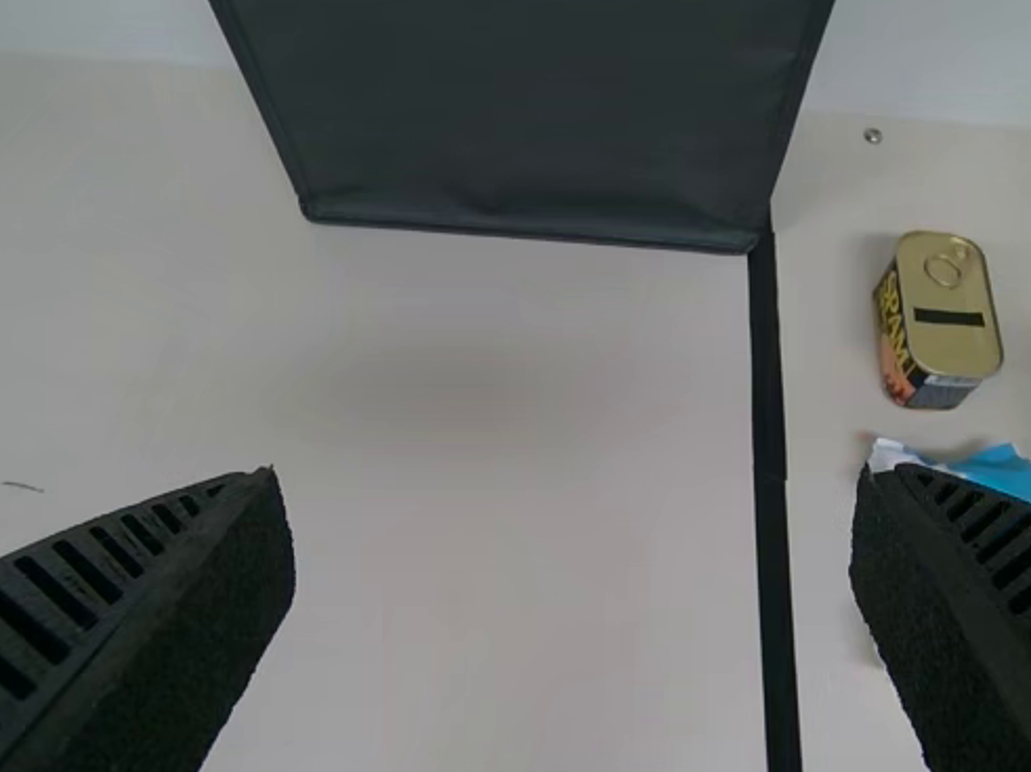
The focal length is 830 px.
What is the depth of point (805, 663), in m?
0.43
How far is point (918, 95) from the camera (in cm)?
57.9
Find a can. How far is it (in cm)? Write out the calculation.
Position in the image: (939, 345)
Opposite edges: (929, 232), (946, 408)
Size in the image = √((946 - 929)² + (408 - 232)²) = 177 px
True size ≈ 10.6 cm
Depth = focal length · true size / size in the image = 830 · 10.6 / 177 = 49.7 cm
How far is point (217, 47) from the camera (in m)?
0.56
